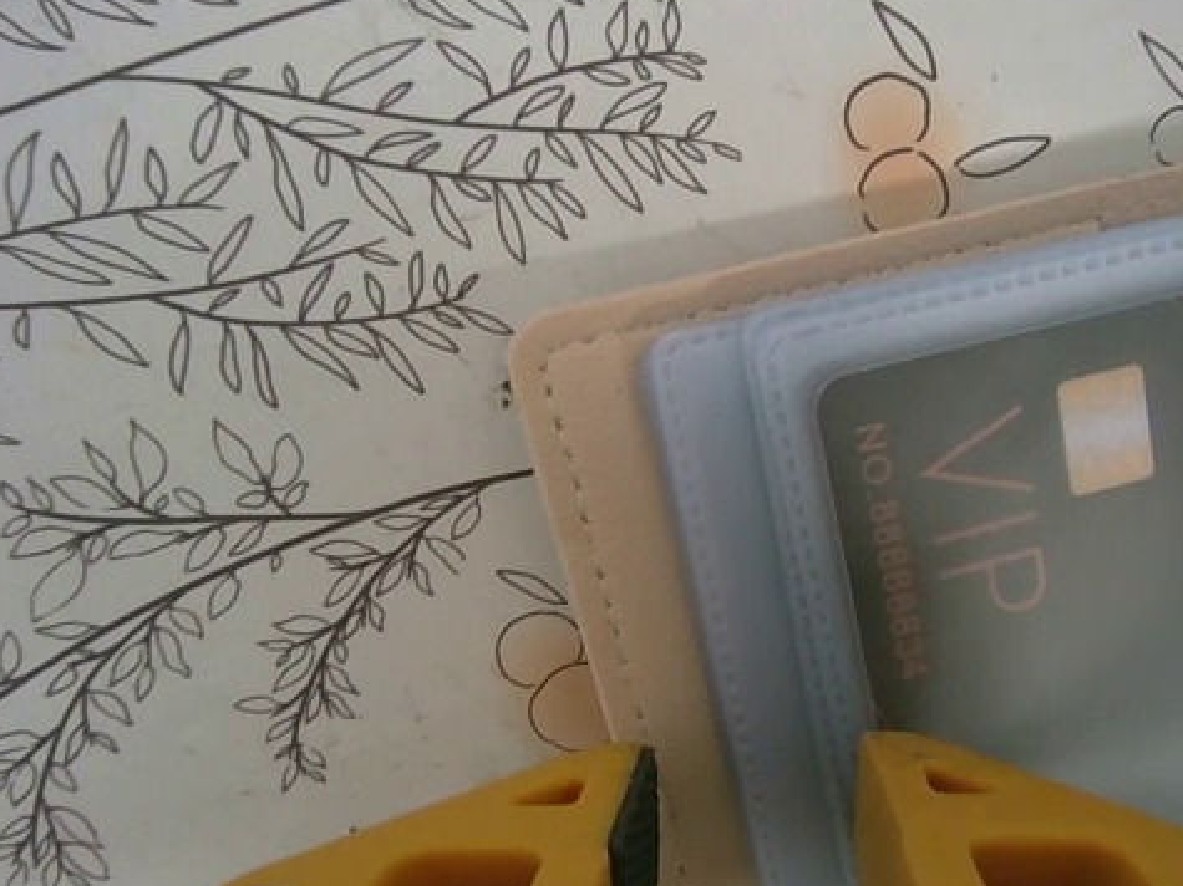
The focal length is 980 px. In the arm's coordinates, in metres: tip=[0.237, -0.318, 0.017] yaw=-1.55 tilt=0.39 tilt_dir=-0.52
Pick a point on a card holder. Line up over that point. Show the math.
Card holder: at (596, 518)
Where the gripper would land: (746, 763)
Error right in the picture ≈ -0.013 m
Error up in the picture ≈ 0.025 m
Picture right, in the arm's axes = (cos(yaw), sin(yaw)) = (cos(-1.55), sin(-1.55)) = (0.021, -1.000)
Picture up, in the arm's axes = (-sin(yaw), cos(yaw)) = (1.000, 0.021)
Move = error right · picture right + error up · picture up = -0.013 · (0.021, -1.000) + 0.025 · (1.000, 0.021) = (0.025, 0.014) m
New position = tip + move = (0.237, -0.318) + (0.025, 0.014) = (0.262, -0.304) m
Length of the move = √(0.025² + 0.014²) = 0.029 m
Lined up already (within 0.02 m)? 0.029 ≥ 0.02, so no
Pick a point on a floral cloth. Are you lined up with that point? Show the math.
Floral cloth: at (250, 322)
Where the gripper would land: (746, 763)
Error right in the picture ≈ -0.044 m
Error up in the picture ≈ 0.045 m
Picture right, in the arm's axes = (cos(yaw), sin(yaw)) = (cos(-1.55), sin(-1.55)) = (0.021, -1.000)
Picture up, in the arm's axes = (-sin(yaw), cos(yaw)) = (1.000, 0.021)
Move = error right · picture right + error up · picture up = -0.044 · (0.021, -1.000) + 0.045 · (1.000, 0.021) = (0.044, 0.045) m
New position = tip + move = (0.237, -0.318) + (0.044, 0.045) = (0.281, -0.273) m
Length of the move = √(0.044² + 0.045²) = 0.063 m
Lined up (within 0.02 m)? 0.063 ≥ 0.02, so no
